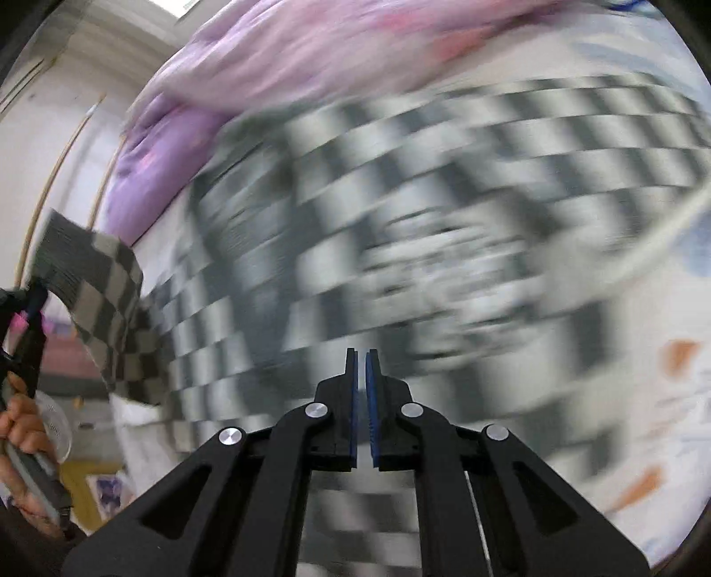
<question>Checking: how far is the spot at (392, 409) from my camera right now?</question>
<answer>Roughly 85 millimetres from the viewpoint.</answer>
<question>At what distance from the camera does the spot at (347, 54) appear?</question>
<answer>The spot at (347, 54) sits about 255 millimetres away.</answer>
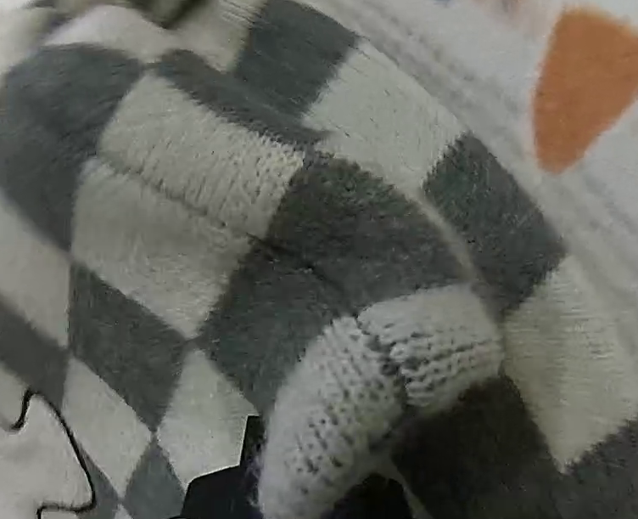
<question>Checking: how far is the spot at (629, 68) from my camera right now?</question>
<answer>Roughly 130 millimetres from the viewpoint.</answer>
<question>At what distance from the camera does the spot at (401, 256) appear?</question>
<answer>The spot at (401, 256) sits about 100 millimetres away.</answer>
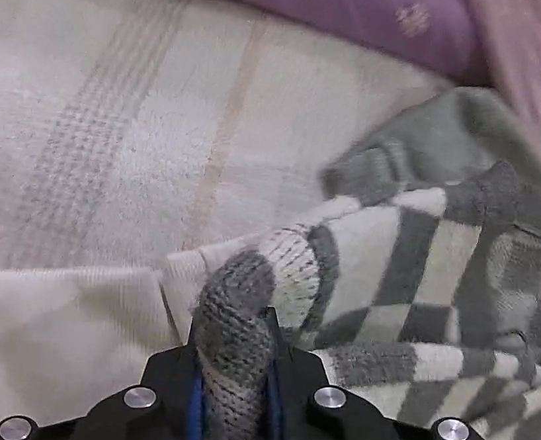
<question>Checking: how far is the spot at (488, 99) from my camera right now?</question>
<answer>Roughly 306 millimetres from the viewpoint.</answer>
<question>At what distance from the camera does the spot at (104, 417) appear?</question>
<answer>The spot at (104, 417) sits about 70 millimetres away.</answer>
